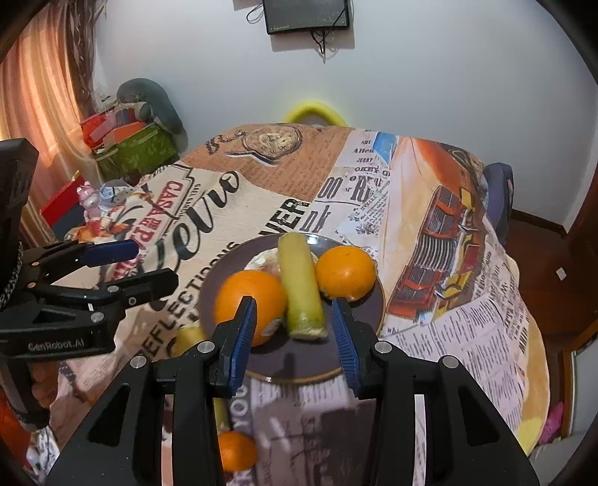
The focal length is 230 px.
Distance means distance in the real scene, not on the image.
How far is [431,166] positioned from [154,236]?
0.492 m

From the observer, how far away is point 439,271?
245 mm

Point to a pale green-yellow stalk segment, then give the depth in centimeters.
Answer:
(302, 286), 20.8 centimeters

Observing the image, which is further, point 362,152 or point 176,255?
point 362,152

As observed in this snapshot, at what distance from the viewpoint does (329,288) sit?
21.7 centimetres

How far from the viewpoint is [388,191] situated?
337 mm

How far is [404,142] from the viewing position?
39.8 centimetres

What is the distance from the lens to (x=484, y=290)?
206 millimetres

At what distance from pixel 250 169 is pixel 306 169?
103 mm

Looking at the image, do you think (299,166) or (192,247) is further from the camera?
(299,166)

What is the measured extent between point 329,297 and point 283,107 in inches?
46.90

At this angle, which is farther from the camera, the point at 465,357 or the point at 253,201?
the point at 253,201

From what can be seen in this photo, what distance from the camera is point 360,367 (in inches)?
2.72

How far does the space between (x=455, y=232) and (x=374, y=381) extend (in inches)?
11.75

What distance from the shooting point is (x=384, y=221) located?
302 mm

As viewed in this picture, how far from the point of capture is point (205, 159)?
44.5cm

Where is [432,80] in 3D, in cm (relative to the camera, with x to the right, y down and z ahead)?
(67.8, -80.6, 73.7)

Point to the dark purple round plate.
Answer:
(368, 318)

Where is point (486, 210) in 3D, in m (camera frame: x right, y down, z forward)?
(0.357, -0.069, 0.310)
